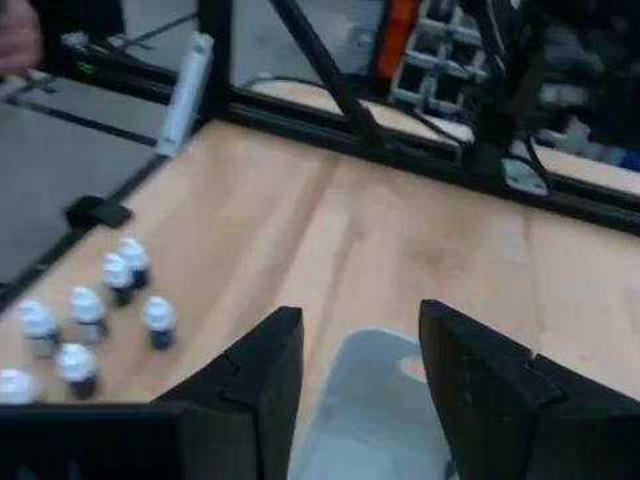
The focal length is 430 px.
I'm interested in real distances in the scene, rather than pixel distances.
The point at <99, 240> lies at a distance from the point at <319, 330> of about 21.6cm.
Comparing how far the point at <370, 28> and the point at <319, 330> are from the camera, the nearer is the point at <319, 330>.
The point at <168, 102> is at a depth of 58.8cm.
Comparing the point at <99, 240> and the point at <386, 82>, the smaller distance from the camera belongs to the point at <99, 240>.
Looking through the camera, the point at <71, 171> is about 171.4cm away.
The point at <370, 28> and the point at <71, 171> sit about 169.1cm from each other.
The scene depth at the point at <515, 283> is 43.5cm.
